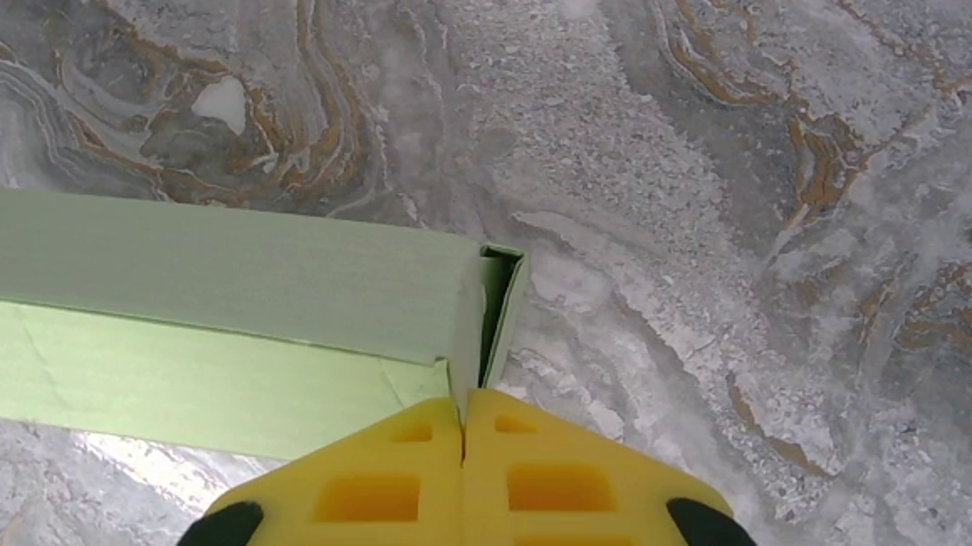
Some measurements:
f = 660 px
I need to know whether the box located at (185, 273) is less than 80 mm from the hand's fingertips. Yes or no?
yes

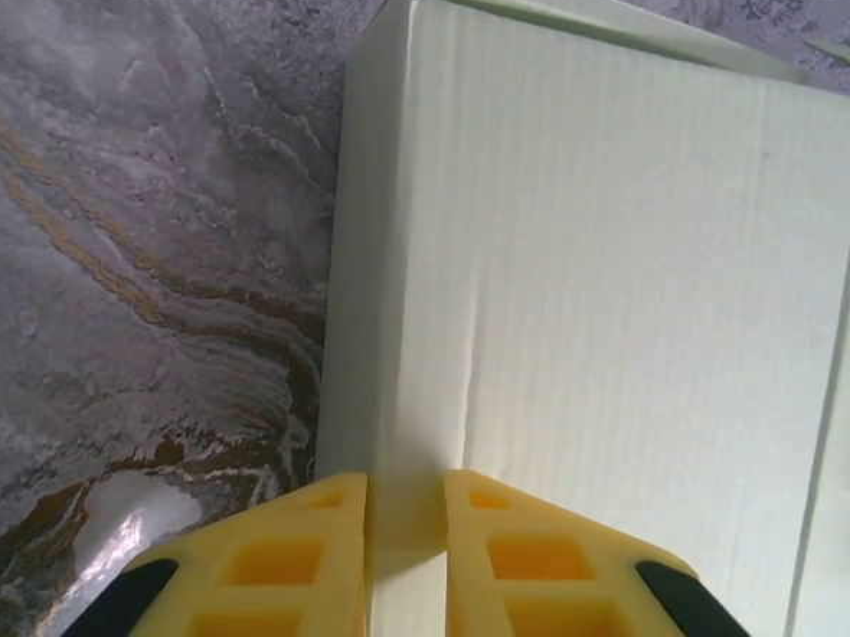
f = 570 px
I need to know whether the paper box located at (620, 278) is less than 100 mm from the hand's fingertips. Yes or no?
yes

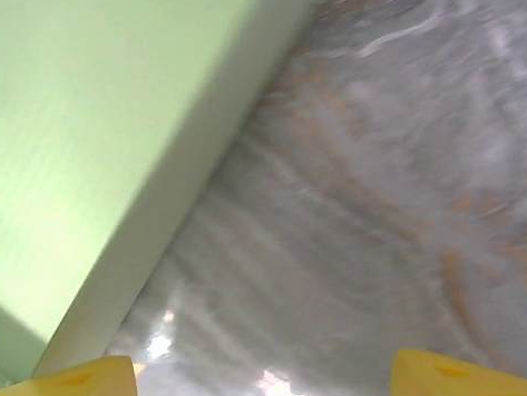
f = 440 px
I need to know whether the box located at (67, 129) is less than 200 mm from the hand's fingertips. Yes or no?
yes

